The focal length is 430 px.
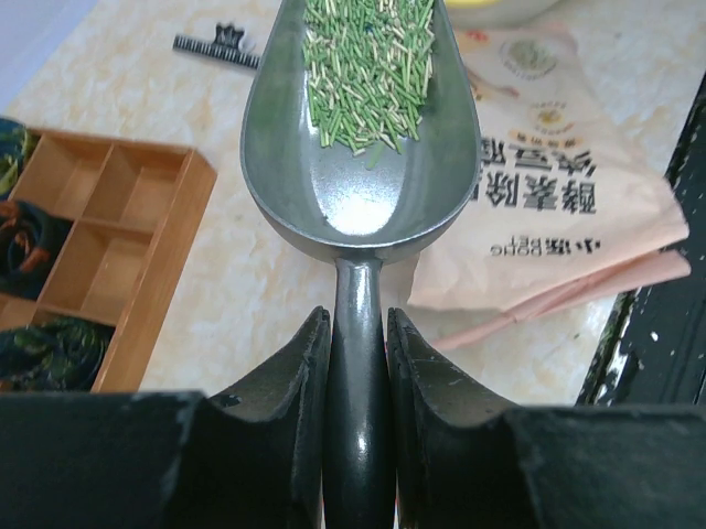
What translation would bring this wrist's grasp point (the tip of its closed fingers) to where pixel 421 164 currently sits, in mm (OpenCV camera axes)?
(24, -59, 21)

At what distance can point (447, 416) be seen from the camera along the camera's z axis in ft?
0.212

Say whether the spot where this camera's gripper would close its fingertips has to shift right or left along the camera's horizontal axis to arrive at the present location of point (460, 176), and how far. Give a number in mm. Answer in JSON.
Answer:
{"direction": "right", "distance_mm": 34}

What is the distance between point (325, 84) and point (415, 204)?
6.5 cm

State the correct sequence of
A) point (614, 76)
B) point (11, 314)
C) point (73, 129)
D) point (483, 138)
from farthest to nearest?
point (73, 129) > point (614, 76) > point (11, 314) > point (483, 138)

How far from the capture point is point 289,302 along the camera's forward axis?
38.8 centimetres

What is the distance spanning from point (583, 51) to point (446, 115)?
368 mm

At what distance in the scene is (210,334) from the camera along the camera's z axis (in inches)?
15.27

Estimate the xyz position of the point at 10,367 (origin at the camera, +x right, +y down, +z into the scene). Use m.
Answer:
(-0.265, 0.078, 0.325)

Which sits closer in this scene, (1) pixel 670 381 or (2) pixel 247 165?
(2) pixel 247 165

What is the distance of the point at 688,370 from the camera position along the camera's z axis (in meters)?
0.322

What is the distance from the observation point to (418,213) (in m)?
0.161

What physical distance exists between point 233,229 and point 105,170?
133 mm

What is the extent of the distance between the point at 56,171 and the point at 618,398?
56.4cm

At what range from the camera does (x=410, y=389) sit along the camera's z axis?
88 mm

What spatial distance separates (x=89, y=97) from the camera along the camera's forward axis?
509 mm

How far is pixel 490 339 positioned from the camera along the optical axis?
13.91 inches

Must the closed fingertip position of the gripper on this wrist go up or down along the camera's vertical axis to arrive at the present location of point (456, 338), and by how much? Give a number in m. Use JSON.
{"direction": "down", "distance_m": 0.025}

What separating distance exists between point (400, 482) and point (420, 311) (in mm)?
265

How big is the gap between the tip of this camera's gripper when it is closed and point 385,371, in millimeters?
31

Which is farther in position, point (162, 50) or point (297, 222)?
point (162, 50)

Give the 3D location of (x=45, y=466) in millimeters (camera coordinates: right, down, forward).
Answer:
(-22, 14, 30)

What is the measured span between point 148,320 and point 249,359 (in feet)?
0.316

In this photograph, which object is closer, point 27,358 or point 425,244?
point 425,244

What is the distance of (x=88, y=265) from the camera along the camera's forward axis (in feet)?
1.340

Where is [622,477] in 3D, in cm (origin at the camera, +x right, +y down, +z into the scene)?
(1.8, 1.5, 3.0)

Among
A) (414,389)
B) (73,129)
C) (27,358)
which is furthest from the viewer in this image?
(73,129)
